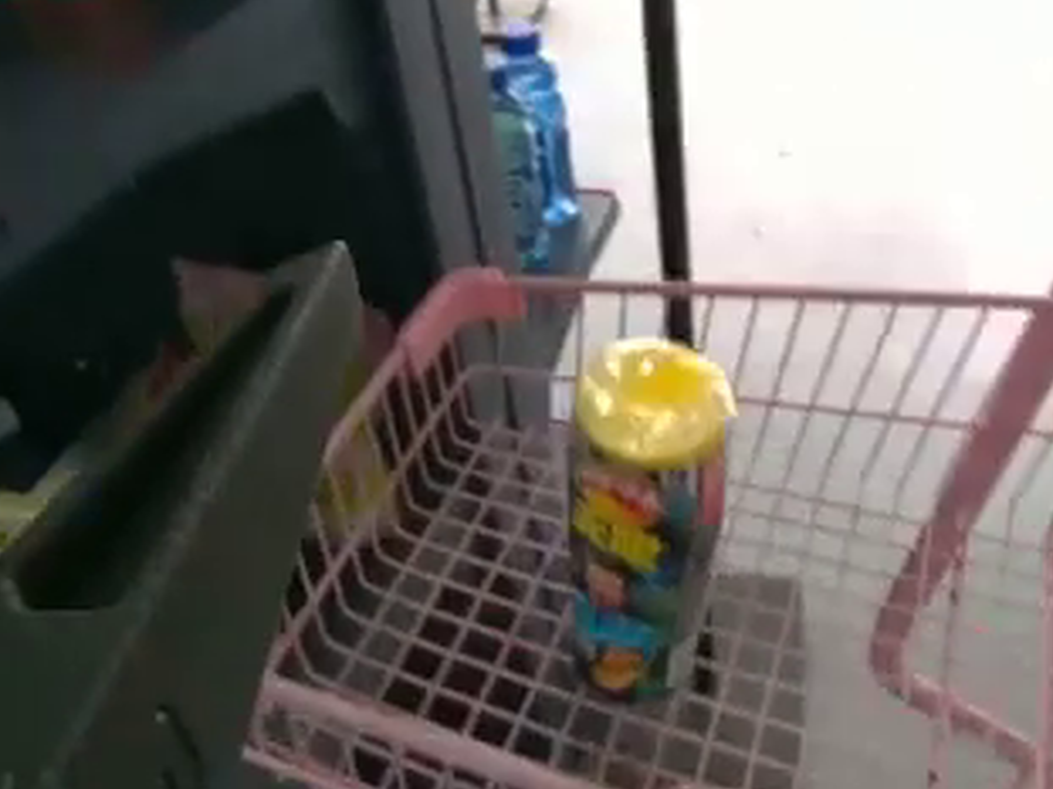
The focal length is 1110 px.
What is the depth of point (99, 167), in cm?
43.6
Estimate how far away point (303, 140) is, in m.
0.67
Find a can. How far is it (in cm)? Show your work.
Location: (655, 394)
Edge pixels: (569, 512), (721, 527)
Apparent size = sqrt((721 - 569)^2 + (527 - 512)^2) = 153 px
True size ≈ 7.2 cm
Distance = focal length * true size / apparent size = 1110 * 7.2 / 153 = 52.2 cm
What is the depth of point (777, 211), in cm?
222.1
